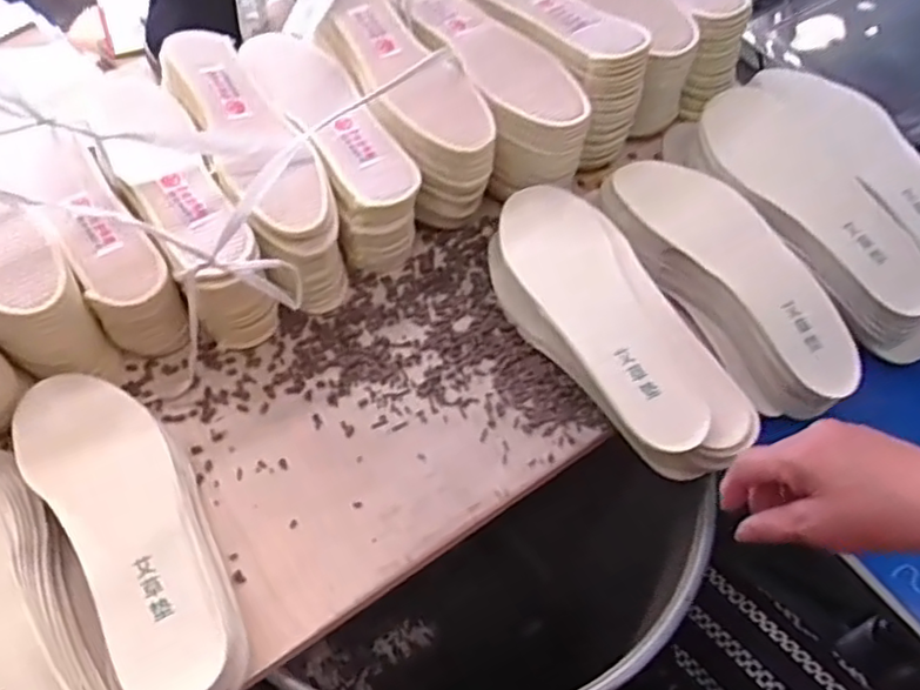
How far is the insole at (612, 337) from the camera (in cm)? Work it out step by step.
Edge pixels: (505, 201), (697, 448)
Real span ≈ 23.4 cm
Span in pixels = √((697 - 505)² + (448 - 201)²) = 313 px
Focal length ≈ 740 px
Depth = focal length · real span / span in pixels = 740 · 23.4 / 313 = 55.3 cm
